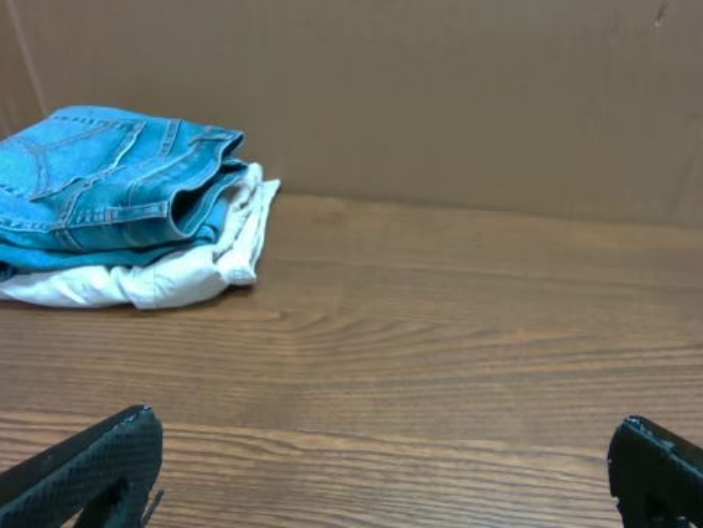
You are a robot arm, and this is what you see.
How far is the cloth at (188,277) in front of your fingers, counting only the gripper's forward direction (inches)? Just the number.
10.3

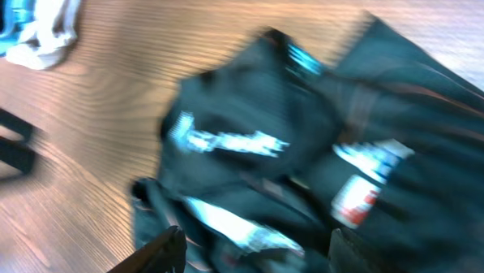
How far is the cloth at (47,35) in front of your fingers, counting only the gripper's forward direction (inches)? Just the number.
10.7

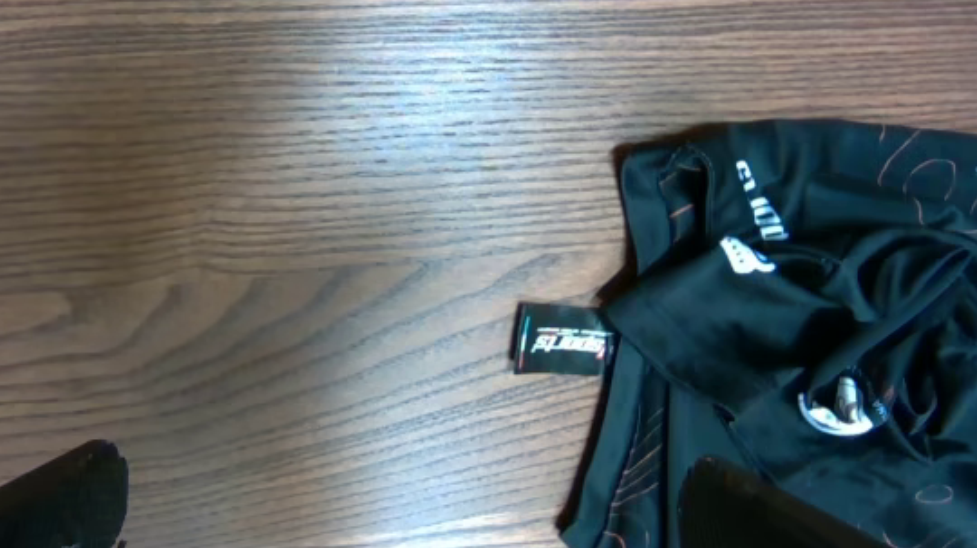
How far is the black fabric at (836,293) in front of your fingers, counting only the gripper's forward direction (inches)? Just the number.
5.0

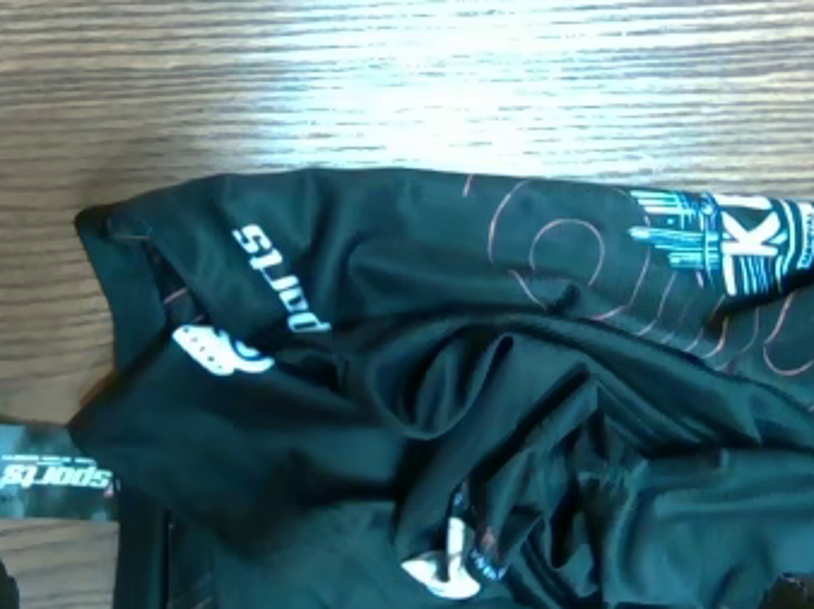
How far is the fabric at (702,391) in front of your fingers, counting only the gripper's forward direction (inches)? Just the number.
5.3

